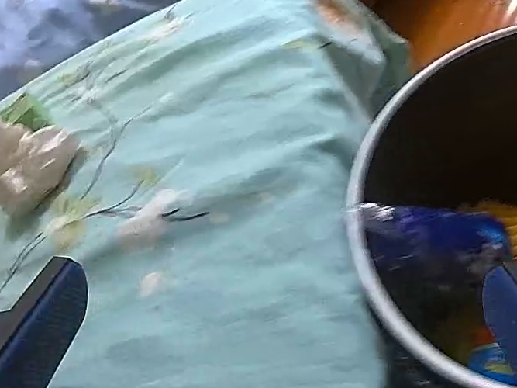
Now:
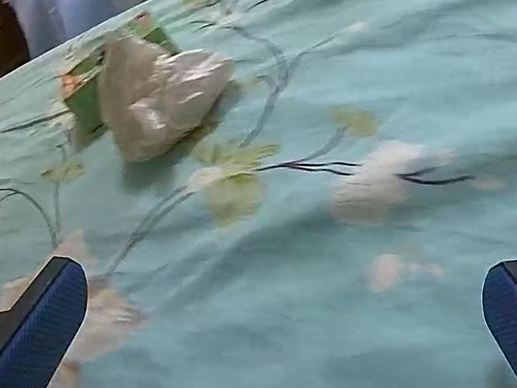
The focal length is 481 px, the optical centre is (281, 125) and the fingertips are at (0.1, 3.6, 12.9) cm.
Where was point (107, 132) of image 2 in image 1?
out of view
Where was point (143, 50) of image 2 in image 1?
[9, 131]
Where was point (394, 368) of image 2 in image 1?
[145, 349]
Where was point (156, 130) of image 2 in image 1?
[22, 191]
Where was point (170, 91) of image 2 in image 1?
[32, 161]
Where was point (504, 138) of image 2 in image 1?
[231, 182]
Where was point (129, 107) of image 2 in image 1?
[1, 176]
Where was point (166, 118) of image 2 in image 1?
[30, 181]
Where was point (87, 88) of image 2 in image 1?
out of view
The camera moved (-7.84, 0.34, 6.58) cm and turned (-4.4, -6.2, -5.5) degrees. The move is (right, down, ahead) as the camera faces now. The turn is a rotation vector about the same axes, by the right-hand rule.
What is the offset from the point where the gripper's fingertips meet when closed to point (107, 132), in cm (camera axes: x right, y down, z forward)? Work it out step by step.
Same point in image 1: out of view, so can't triangulate
Depth ≈ 29.8 cm
Right of the camera ≈ -11.3 cm
Down from the camera ≈ 0.4 cm
From the fingertips = (right, down, depth) - fingertips = (-11.3, 0.4, 29.8) - (0.1, 3.6, 12.9) = (-11.4, -3.2, 16.9) cm
Between the fingers? no
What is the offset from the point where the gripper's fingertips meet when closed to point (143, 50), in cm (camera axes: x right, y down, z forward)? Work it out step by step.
Same point in image 1: (9, 131)
Lens distortion: too large to triangulate
Depth ≈ 23.6 cm
Right of the camera ≈ -7.1 cm
Down from the camera ≈ -3.9 cm
From the fingertips = (right, down, depth) - fingertips = (-7.1, -3.9, 23.6) - (0.1, 3.6, 12.9) = (-7.2, -7.5, 10.7) cm
Between the fingers? no
